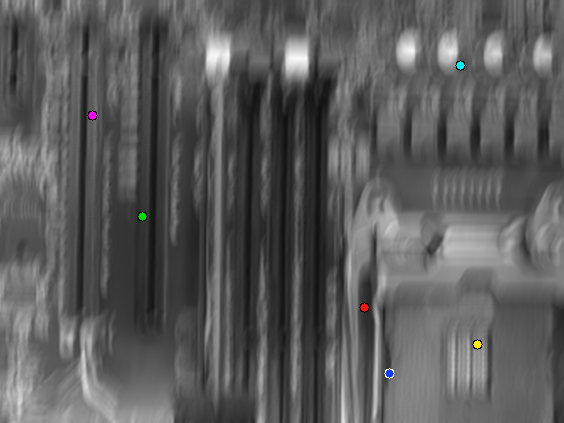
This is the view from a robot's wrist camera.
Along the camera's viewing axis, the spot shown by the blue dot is 8 inches out.
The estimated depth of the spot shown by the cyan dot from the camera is 8 inches.
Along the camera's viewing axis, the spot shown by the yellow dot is 8 inches out.
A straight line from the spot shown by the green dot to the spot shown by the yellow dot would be 4 inches long.
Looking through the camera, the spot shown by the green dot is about 8 inches away.
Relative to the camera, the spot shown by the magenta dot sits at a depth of 7 inches.
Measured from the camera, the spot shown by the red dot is 8 inches away.
